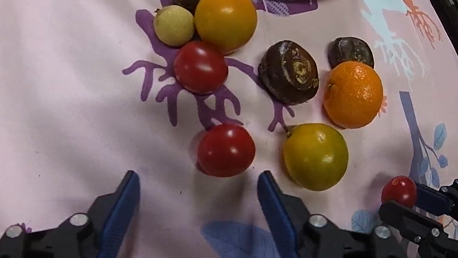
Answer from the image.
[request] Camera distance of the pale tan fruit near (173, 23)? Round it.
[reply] Roughly 0.14 metres.
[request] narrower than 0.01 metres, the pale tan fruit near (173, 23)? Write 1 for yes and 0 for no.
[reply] 0
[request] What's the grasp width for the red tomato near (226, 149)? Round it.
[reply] Roughly 0.03 metres.
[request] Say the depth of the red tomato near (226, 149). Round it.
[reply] Roughly 0.12 metres.
